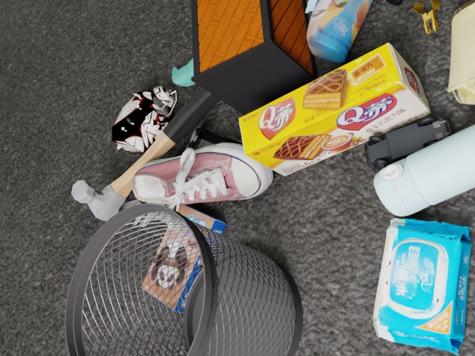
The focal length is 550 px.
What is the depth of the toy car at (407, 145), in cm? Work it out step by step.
Endpoints: (366, 159), (447, 119)
Actual span ≈ 11.5 cm
Apparent span = sqrt((447 - 366)^2 + (159 - 119)^2) = 90 px
Depth = focal length * actual span / apparent span = 550 * 11.5 / 90 = 70.3 cm
